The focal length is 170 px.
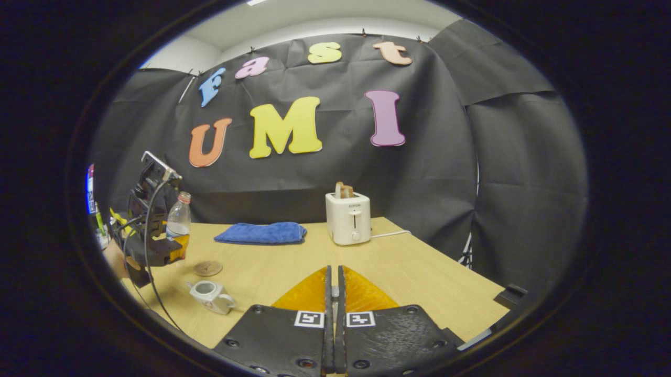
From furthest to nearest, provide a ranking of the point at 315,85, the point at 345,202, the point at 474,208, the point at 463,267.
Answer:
the point at 315,85 > the point at 474,208 > the point at 345,202 > the point at 463,267

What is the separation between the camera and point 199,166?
72.5 centimetres

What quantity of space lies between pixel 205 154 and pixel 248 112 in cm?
37.1

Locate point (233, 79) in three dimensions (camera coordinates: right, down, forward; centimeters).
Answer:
(-69.0, -84.5, 71.5)

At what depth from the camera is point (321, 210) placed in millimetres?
776

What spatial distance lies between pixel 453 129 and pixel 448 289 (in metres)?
0.71

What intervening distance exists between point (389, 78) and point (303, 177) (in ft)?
2.39

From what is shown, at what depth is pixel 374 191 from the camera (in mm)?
761

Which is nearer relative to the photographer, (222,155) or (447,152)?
(447,152)

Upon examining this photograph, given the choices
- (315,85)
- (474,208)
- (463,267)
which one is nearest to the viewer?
(463,267)

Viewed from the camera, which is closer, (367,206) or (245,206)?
(367,206)

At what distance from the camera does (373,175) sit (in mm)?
739

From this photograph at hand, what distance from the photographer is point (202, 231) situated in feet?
1.99

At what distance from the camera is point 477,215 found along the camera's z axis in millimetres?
541

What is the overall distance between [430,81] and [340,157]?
671 millimetres

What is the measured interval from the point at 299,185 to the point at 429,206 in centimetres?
59.9

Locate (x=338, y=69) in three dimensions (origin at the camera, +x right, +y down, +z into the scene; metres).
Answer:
(0.008, -0.762, 0.696)

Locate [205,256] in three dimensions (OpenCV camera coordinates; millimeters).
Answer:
(-427, 239, 385)

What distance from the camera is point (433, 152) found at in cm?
64.3

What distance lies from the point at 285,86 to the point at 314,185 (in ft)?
2.13

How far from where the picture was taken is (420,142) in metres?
0.66

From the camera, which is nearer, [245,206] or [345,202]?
[345,202]

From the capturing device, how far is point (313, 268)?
1.286 feet
